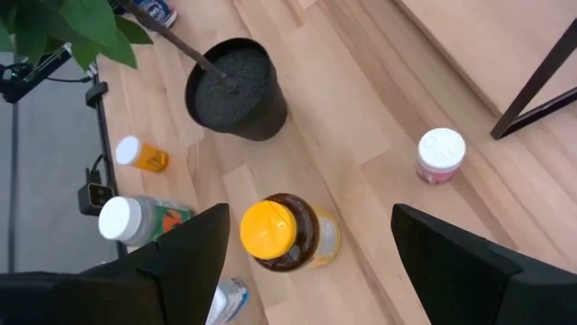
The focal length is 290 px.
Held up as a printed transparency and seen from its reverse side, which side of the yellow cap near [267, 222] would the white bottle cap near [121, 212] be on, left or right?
right
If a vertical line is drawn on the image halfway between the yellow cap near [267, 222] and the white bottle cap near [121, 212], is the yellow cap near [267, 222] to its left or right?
right
